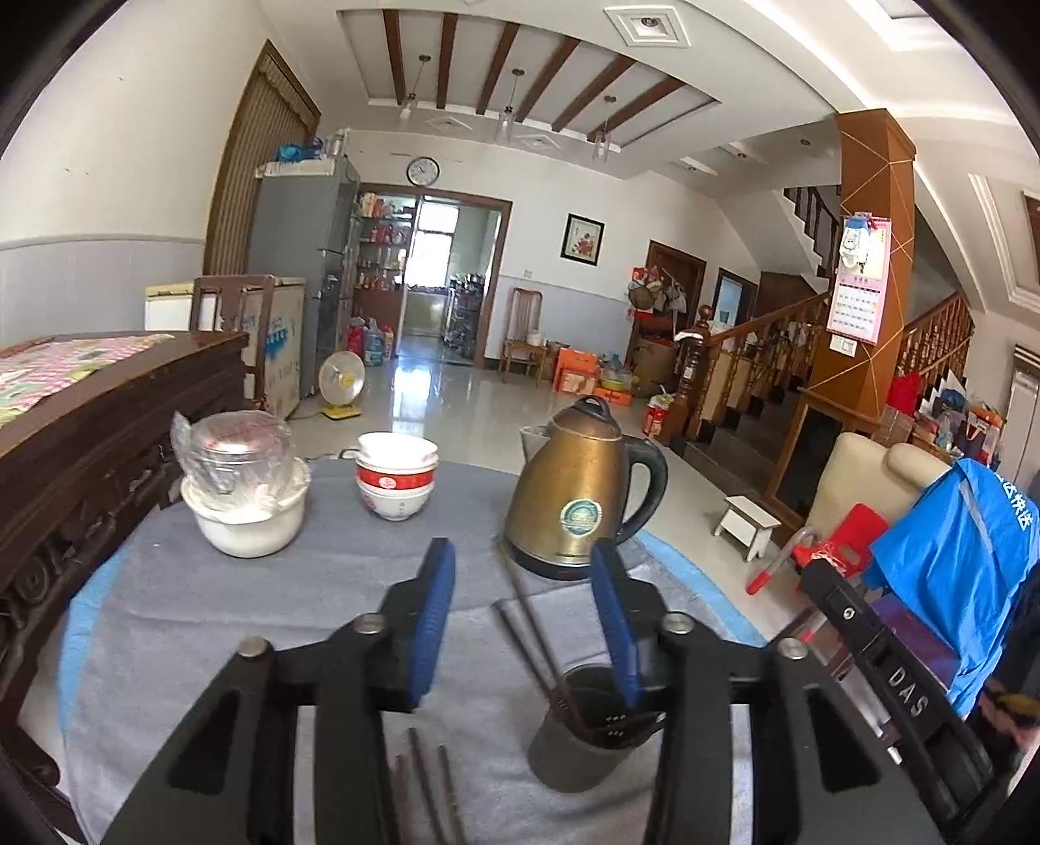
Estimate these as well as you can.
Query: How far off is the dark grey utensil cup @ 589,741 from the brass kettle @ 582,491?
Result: approx. 311 mm
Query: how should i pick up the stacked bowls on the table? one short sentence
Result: grip the stack gently and keep it level so the bowls don't slip or chip.
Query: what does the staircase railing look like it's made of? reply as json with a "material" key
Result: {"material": "wood"}
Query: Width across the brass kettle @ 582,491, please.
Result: approx. 222 mm
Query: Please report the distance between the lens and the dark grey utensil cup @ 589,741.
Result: approx. 210 mm
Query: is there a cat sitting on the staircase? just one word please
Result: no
